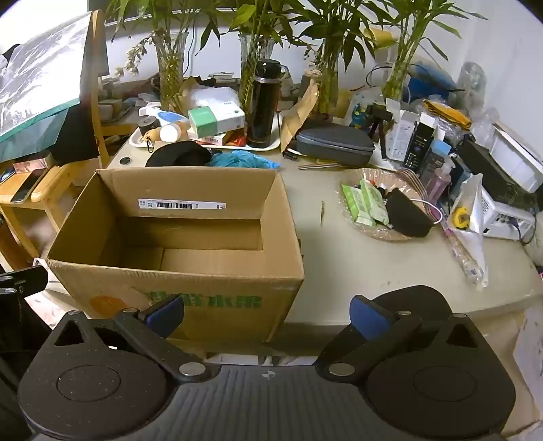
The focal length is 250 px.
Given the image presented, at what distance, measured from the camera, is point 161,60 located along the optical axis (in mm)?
575

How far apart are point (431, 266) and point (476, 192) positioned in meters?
0.206

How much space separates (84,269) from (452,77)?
159.3cm

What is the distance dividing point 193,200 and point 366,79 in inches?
44.87

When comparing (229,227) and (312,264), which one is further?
(312,264)

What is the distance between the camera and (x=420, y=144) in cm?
60.7

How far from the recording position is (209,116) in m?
0.585

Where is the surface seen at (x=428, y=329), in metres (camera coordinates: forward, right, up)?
(0.073, 0.057, -0.033)

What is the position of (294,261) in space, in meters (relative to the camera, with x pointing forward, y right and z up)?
(0.236, 0.024, -0.023)

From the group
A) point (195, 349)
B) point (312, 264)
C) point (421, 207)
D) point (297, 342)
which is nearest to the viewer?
point (195, 349)

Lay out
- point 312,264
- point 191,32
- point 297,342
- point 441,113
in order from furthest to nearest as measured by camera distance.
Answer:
point 191,32, point 441,113, point 312,264, point 297,342

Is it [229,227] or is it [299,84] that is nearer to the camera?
[229,227]

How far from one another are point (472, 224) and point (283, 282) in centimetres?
47.3

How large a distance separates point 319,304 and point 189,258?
22.4 cm

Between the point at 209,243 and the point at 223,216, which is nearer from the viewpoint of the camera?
the point at 223,216

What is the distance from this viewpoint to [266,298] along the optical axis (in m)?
0.238

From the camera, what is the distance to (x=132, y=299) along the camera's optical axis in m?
0.225

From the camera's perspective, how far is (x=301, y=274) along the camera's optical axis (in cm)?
21.9

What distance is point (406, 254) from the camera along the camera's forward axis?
0.478 metres

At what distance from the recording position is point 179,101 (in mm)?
635

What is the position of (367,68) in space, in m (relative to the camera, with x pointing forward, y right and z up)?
(0.970, 0.477, 0.813)

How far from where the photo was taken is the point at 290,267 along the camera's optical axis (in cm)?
24.4

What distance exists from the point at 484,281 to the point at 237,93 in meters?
0.870
